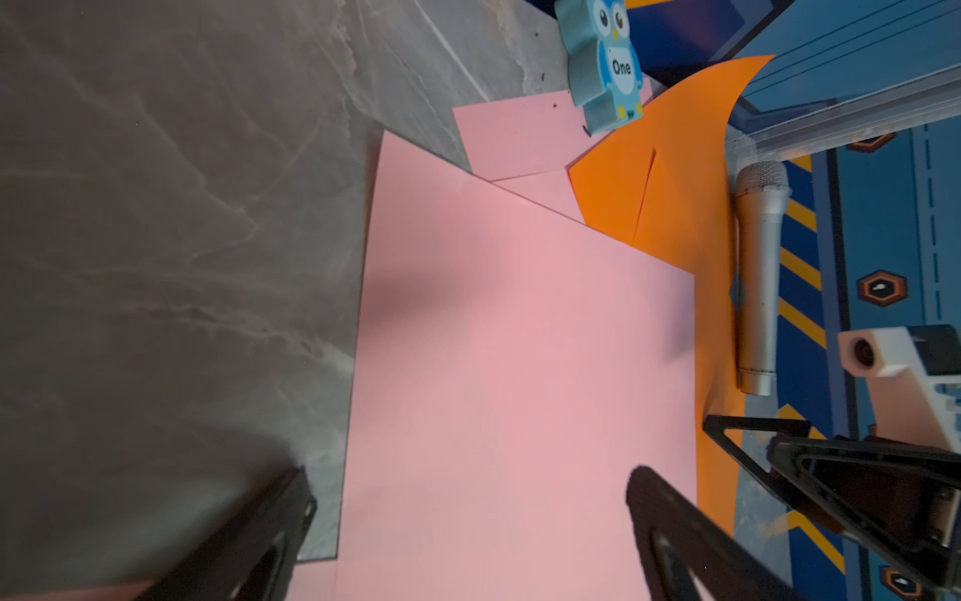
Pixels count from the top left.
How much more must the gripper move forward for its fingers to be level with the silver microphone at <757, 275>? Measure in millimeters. 275 millimeters.
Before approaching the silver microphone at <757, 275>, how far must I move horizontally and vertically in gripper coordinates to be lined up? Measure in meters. Right: 0.315 meters; down: 0.060 meters.
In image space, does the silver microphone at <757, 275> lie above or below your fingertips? Above.
